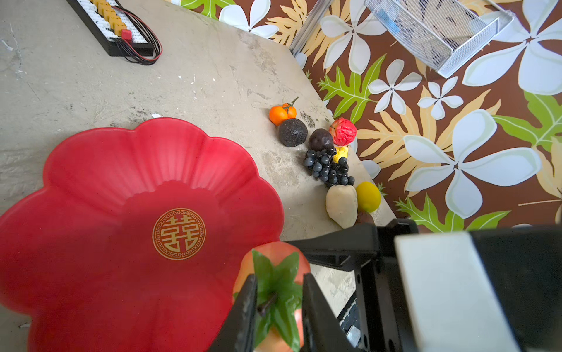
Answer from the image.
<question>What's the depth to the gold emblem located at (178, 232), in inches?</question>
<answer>9.6</answer>
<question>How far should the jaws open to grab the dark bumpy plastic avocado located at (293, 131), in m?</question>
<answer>0.062</answer>
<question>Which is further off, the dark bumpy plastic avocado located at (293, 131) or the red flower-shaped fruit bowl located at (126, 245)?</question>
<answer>dark bumpy plastic avocado</answer>
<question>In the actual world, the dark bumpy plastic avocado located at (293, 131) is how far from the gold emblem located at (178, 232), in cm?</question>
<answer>27.3</answer>
